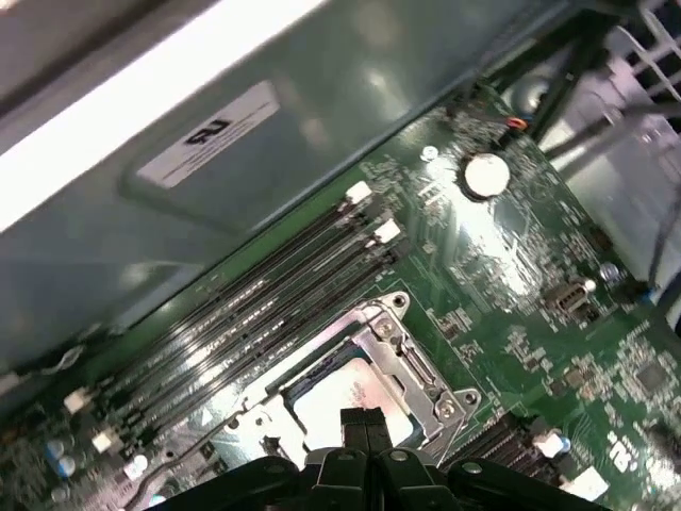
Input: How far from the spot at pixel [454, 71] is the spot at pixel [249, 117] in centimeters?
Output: 11.9 cm
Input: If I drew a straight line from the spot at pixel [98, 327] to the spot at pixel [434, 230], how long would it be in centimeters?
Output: 15.0 cm
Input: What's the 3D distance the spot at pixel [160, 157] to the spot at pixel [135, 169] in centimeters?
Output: 0.5 cm
